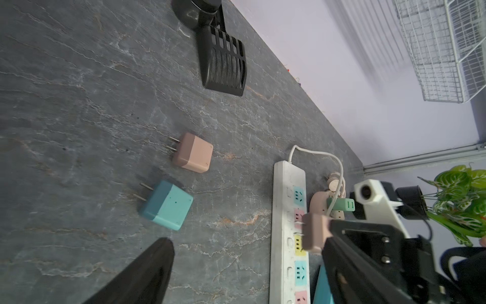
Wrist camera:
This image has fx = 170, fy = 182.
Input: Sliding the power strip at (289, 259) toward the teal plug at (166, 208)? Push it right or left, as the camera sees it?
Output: Left
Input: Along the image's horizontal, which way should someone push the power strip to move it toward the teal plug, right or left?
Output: Left
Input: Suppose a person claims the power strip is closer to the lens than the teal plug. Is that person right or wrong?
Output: Wrong
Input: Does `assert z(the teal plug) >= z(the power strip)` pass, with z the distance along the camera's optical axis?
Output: No
